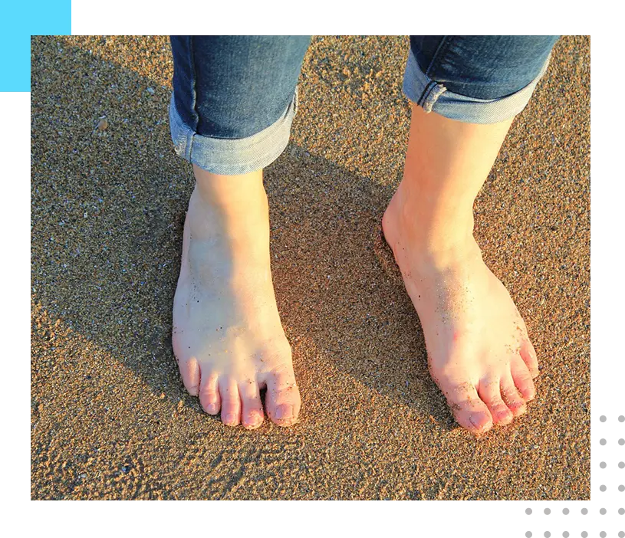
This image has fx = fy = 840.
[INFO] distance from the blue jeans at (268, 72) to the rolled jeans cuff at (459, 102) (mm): 155
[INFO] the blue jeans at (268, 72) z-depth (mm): 587
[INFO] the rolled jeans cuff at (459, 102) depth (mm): 645
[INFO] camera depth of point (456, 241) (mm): 818
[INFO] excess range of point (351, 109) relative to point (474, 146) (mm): 235
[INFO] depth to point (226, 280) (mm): 815
